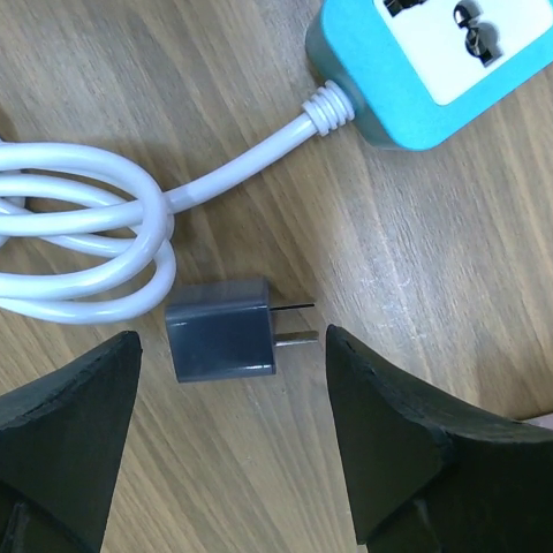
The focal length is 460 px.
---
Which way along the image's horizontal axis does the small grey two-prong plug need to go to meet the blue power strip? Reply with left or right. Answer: Right.
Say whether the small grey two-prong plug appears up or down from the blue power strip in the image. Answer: Down.
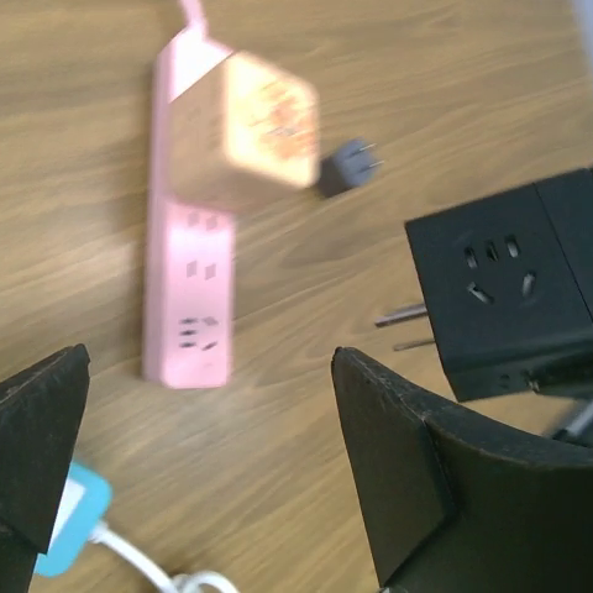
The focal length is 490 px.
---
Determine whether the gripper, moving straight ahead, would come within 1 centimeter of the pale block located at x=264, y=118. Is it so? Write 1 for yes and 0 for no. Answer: 0
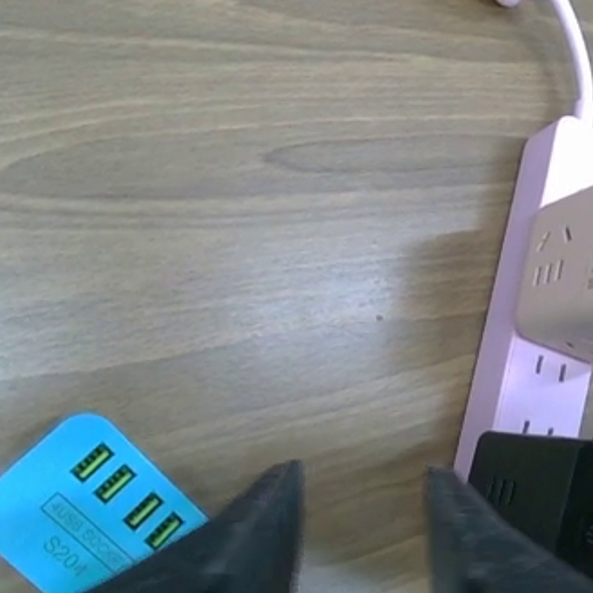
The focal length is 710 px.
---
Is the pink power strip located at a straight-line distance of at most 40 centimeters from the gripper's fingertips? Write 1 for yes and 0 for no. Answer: 1
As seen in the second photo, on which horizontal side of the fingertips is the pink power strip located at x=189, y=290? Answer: Left.
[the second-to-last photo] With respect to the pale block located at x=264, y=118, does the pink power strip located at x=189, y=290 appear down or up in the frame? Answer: Down.
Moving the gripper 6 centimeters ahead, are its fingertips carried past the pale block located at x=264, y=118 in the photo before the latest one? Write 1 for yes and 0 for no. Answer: 0
